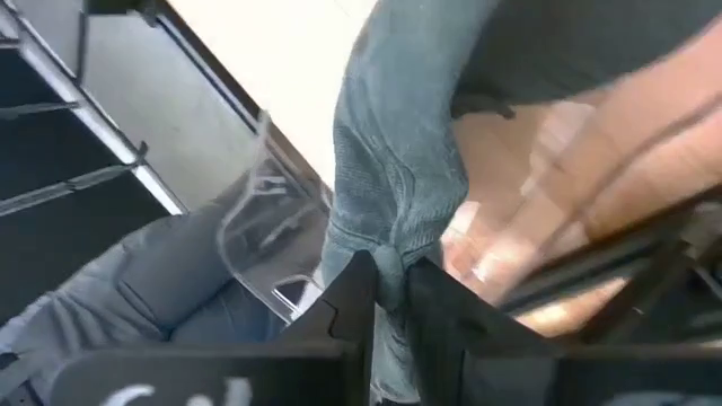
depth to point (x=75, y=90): 235 centimeters.
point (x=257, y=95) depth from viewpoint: 33 centimeters.
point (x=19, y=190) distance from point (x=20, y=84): 74 centimeters.
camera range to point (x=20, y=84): 221 centimeters.
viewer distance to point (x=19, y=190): 195 centimeters.
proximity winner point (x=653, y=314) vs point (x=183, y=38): Point (x=653, y=314).
